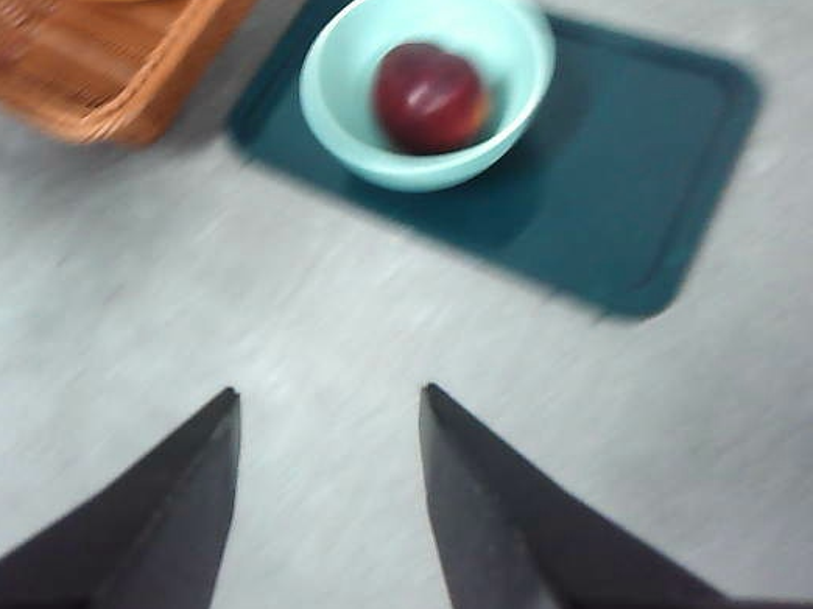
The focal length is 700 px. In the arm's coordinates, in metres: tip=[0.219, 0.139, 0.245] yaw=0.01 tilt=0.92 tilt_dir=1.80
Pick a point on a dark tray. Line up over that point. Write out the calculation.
Dark tray: at (625, 197)
Where the gripper would land: (457, 550)
Error right in the image ≈ 0.099 m
Error up in the image ≈ 0.164 m
Image right, in the arm's axes = (cos(yaw), sin(yaw)) = (cos(0.01), sin(0.01)) = (1.000, 0.010)
Image up, in the arm's axes = (-sin(yaw), cos(yaw)) = (-0.010, 1.000)
Move = error right × image right + error up × image up = 0.099 × (1.000, 0.010) + 0.164 × (-0.010, 1.000) = (0.097, 0.165) m
Target = tip + move = (0.219, 0.139) + (0.097, 0.165) = (0.316, 0.304) m
Length of the move = √(0.097² + 0.165²) = 0.191 m
Lined up to begin with (within 0.02 m)? 0.191 ≥ 0.02, so no
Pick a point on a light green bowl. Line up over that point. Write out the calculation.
Light green bowl: at (348, 72)
Where the gripper would land: (457, 550)
Error right in the image ≈ -0.037 m
Error up in the image ≈ 0.240 m
Image right, in the arm's axes = (cos(yaw), sin(yaw)) = (cos(0.01), sin(0.01)) = (1.000, 0.010)
Image up, in the arm's axes = (-sin(yaw), cos(yaw)) = (-0.010, 1.000)
Move = error right × image right + error up × image up = -0.037 × (1.000, 0.010) + 0.240 × (-0.010, 1.000) = (-0.039, 0.240) m
Target = tip + move = (0.219, 0.139) + (-0.039, 0.240) = (0.180, 0.379) m
Length of the move = √((-0.039)² + 0.240²) = 0.243 m
Lined up to begin with (within 0.02 m)? 0.243 ≥ 0.02, so no
